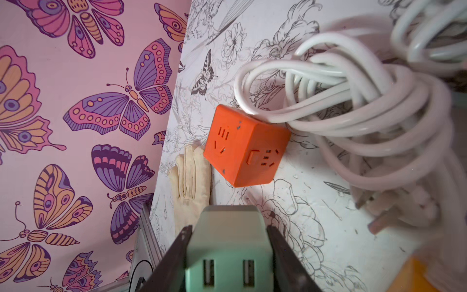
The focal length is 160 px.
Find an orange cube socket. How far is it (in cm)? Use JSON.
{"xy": [242, 146], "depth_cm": 14.1}
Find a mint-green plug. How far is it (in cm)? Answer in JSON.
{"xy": [229, 227], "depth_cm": 8.3}
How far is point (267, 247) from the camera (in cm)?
7.3
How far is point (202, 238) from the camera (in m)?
0.076
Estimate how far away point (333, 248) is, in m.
0.136
